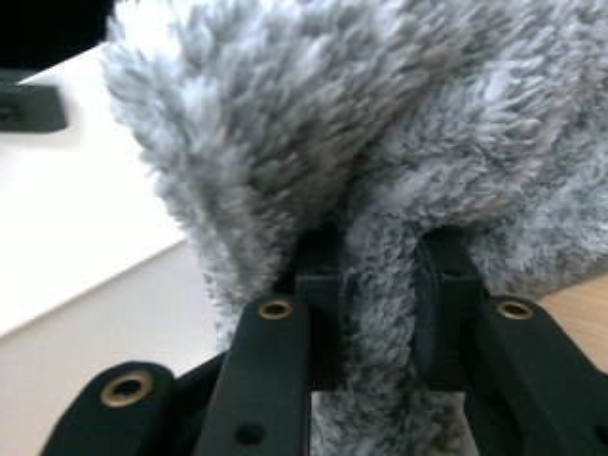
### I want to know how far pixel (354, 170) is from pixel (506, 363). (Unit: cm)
4.5

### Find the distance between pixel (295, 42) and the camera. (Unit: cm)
6.5

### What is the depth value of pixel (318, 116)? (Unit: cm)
7.0

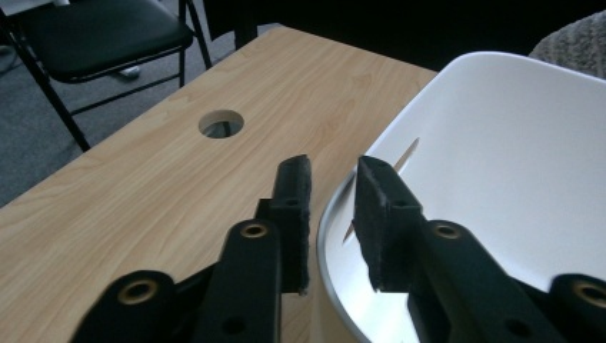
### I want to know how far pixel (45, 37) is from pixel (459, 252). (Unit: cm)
105.6

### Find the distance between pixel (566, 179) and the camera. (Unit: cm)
20.6

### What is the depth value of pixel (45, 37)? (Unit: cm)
78.2

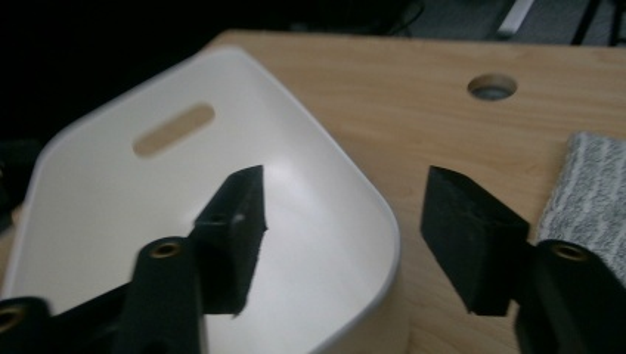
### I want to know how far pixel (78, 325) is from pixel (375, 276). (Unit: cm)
21.9

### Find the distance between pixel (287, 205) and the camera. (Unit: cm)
32.8

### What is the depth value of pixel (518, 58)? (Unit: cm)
37.6

